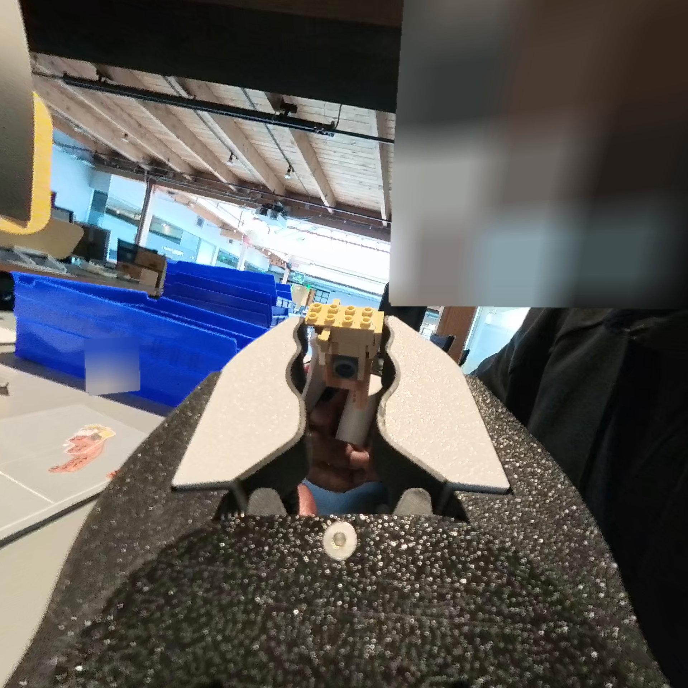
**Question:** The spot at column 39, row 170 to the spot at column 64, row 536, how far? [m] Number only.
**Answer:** 0.588

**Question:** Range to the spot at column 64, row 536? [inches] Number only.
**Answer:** 6.3

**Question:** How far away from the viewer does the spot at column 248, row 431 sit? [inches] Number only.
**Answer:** 2.9

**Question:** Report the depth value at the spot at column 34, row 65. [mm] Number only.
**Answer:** 4082

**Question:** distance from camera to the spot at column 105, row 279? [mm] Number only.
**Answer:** 1826

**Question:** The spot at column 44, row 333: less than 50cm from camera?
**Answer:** Yes

